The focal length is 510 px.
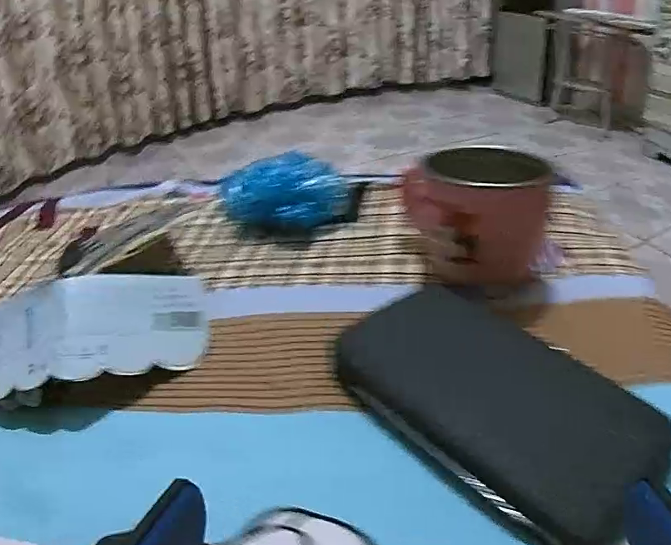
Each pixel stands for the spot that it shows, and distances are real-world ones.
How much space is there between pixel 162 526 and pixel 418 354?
0.499 feet

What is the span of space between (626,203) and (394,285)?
1.489 meters

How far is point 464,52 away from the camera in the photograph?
2.717 metres

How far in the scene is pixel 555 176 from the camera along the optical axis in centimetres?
25.1

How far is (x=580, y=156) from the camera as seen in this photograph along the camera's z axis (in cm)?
183.1

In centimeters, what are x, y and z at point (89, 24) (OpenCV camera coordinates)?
(-108.3, -107.4, 183.9)

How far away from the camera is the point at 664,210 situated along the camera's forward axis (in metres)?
1.433

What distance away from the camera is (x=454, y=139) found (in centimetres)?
200.6

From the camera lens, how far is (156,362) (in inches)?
9.56

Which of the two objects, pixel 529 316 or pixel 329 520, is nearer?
pixel 329 520

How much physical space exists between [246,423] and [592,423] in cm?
14.7

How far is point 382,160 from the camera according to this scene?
182.3 centimetres

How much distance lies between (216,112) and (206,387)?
2.322 metres

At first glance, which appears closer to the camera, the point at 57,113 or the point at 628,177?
the point at 628,177

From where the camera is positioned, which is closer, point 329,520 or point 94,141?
point 329,520

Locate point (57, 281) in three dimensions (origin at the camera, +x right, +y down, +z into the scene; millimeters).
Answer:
(-144, 1, 237)

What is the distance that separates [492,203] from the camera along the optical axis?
243 millimetres

